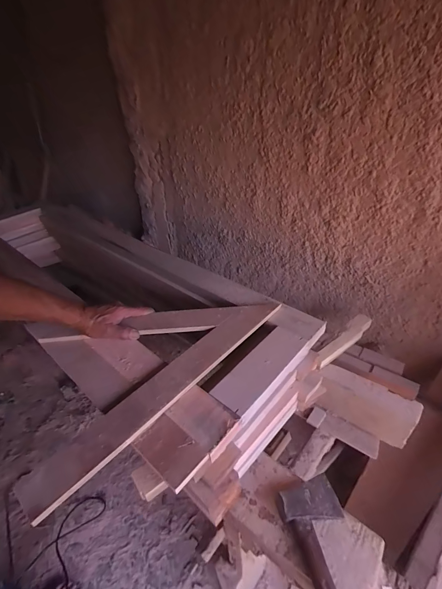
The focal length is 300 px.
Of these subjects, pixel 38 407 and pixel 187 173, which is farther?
pixel 38 407

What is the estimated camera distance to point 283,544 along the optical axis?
52.4cm

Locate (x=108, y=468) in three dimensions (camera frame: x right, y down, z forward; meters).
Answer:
(-0.472, 0.734, 1.263)

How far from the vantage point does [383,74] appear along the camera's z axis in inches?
28.29

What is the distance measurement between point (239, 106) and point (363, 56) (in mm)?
355

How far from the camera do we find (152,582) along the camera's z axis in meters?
0.993

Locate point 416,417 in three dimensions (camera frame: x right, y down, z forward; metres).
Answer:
(0.454, 0.286, 0.698)

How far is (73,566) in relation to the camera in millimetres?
1026

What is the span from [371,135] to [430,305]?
0.512 metres

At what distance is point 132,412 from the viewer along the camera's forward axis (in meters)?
0.456

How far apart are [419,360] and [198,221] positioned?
0.948 metres

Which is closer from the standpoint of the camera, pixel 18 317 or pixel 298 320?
pixel 18 317

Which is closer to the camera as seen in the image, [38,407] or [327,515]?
[327,515]

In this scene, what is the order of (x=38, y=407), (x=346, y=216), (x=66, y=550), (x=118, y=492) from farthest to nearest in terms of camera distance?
(x=38, y=407), (x=118, y=492), (x=66, y=550), (x=346, y=216)

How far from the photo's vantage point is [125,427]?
0.438 meters

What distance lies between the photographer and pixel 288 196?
3.245ft

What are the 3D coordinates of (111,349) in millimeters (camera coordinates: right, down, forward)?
(-216, 107, 589)

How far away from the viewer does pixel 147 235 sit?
1446mm

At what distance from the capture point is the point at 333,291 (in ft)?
3.483

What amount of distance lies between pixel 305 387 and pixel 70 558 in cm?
107.8

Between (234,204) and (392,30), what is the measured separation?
0.614m

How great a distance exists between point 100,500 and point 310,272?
3.930 ft

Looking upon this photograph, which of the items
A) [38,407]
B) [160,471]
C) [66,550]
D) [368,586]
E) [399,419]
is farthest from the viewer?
[38,407]
